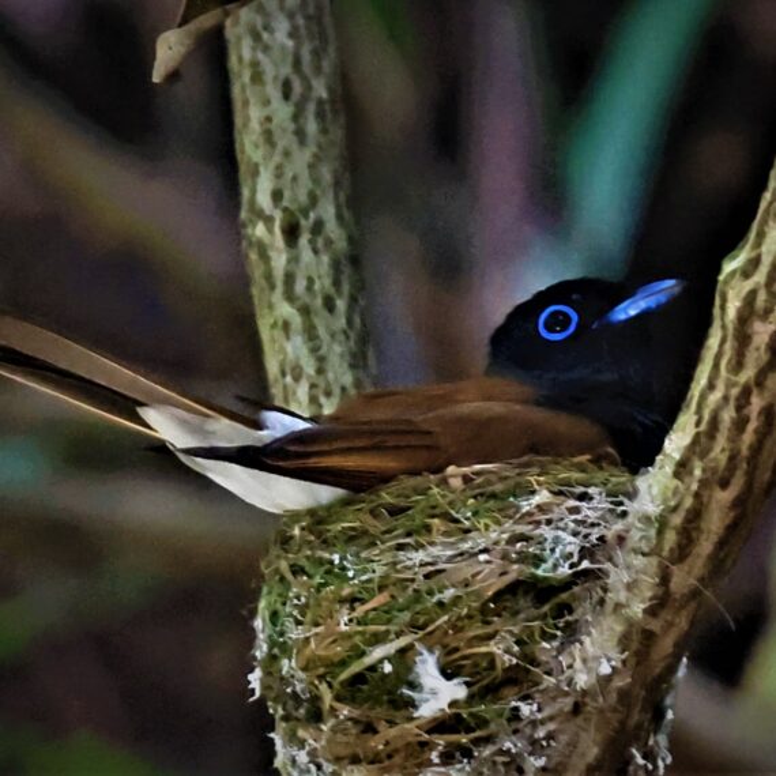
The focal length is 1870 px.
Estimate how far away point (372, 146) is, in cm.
46.4
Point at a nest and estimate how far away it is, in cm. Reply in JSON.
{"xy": [445, 618], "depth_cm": 37.1}
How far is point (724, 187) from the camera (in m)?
0.439
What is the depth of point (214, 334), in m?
0.466
